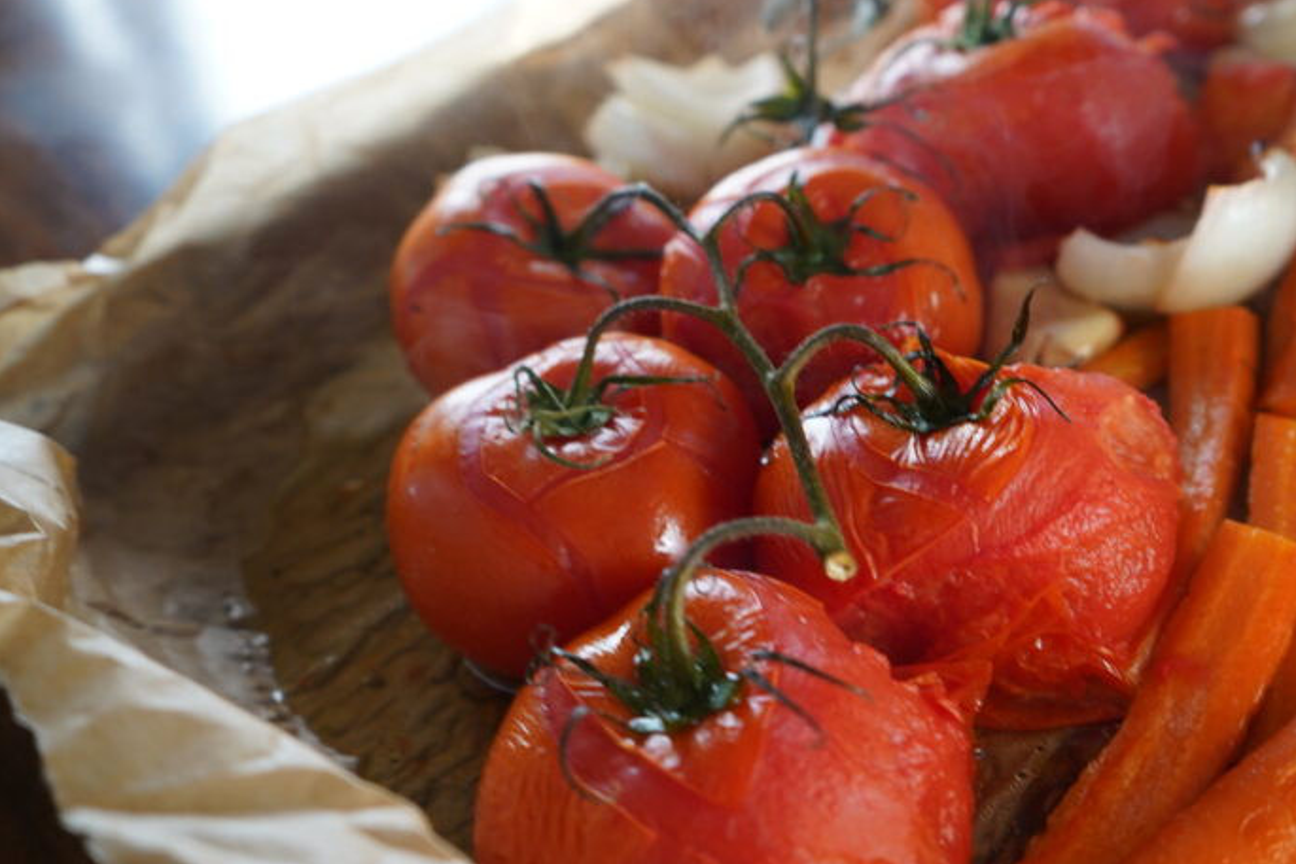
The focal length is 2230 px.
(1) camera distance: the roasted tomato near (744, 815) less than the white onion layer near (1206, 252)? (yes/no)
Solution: Yes
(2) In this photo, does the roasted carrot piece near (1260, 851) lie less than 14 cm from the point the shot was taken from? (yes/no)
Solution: No
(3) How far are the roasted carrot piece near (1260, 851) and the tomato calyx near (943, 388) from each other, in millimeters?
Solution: Just about 79 mm.
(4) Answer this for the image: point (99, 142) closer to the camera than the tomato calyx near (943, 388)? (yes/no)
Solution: No
